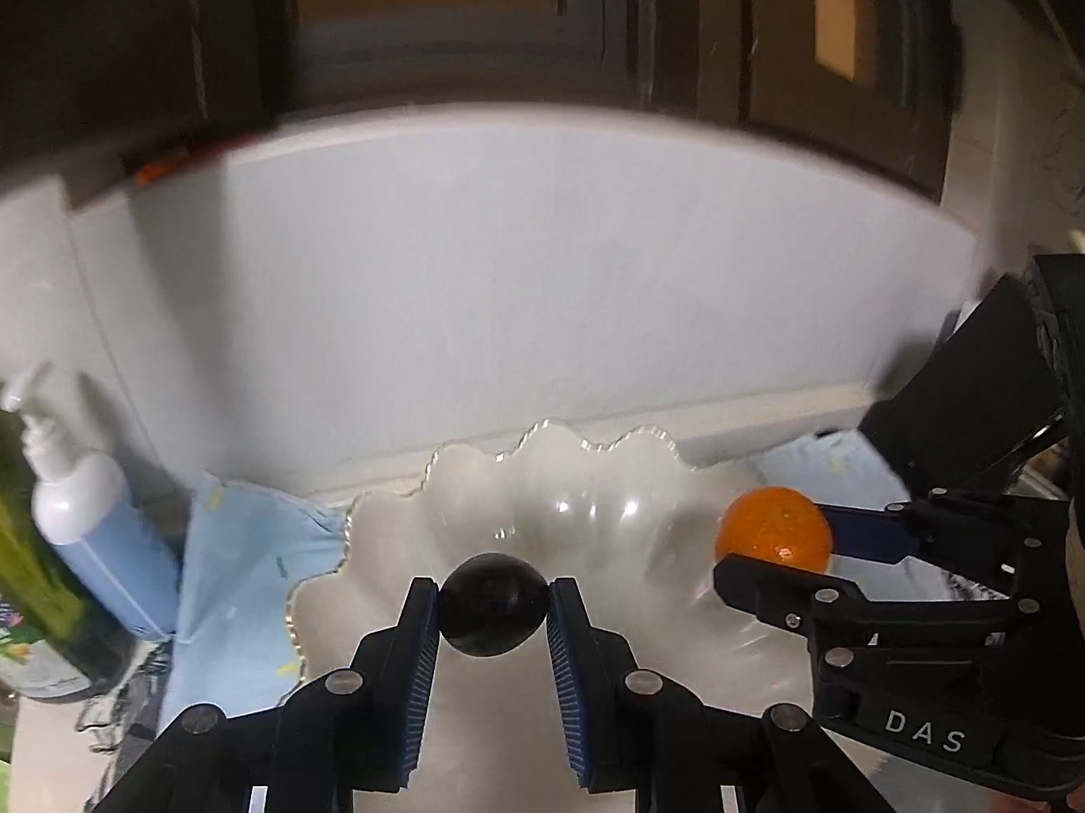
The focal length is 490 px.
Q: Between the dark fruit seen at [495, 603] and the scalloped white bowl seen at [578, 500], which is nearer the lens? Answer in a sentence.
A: Of the scalloped white bowl seen at [578, 500] and the dark fruit seen at [495, 603], the shallower in depth is the dark fruit.
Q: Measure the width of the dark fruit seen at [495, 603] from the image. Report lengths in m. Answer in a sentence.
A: Edge to edge, the dark fruit seen at [495, 603] spans 0.028 m.
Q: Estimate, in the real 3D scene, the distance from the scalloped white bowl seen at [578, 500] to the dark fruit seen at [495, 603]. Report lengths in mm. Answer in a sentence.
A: The dark fruit seen at [495, 603] lies at a distance from the scalloped white bowl seen at [578, 500] of about 184 mm.
